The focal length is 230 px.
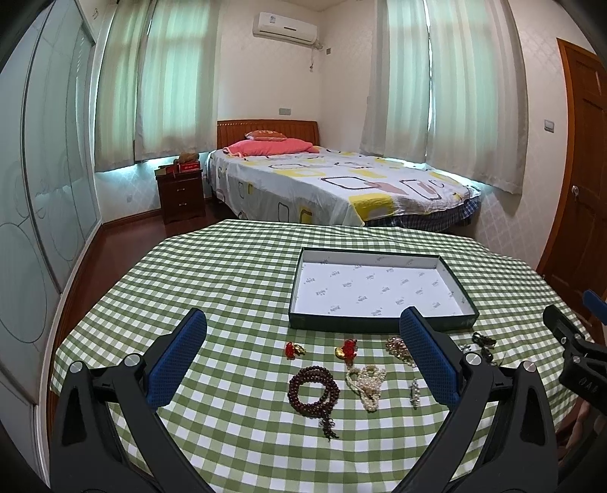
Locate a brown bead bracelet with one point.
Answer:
(313, 391)

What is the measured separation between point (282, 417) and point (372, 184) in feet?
3.25

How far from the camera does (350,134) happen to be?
97.72 inches

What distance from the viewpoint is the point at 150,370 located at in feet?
0.20

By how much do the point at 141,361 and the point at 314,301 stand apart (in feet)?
1.17

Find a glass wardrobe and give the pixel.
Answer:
[46, 197]

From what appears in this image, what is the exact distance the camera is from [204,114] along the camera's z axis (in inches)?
78.46

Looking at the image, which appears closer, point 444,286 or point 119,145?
point 444,286

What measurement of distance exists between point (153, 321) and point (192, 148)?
89.68 inches

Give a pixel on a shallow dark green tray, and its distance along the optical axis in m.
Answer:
(379, 324), 0.324 m

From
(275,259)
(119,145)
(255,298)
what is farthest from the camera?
(119,145)

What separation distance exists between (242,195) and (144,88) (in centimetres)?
162.4

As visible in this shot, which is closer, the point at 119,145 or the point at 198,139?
the point at 119,145

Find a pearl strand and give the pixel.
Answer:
(367, 381)

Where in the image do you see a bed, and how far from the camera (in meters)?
[334, 186], 0.907 meters

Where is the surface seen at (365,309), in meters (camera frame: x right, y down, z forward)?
(0.106, 0.112, 0.386)

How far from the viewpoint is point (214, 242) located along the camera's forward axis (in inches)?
23.61

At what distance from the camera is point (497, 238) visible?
1.40 meters

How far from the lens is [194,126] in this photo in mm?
2008

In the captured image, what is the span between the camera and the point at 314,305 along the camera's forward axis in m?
0.39

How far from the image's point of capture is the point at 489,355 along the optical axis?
249 millimetres

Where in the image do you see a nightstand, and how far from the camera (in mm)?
[182,197], 1987 mm

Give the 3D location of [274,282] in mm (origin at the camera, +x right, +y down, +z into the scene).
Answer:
(-58, 74, 453)
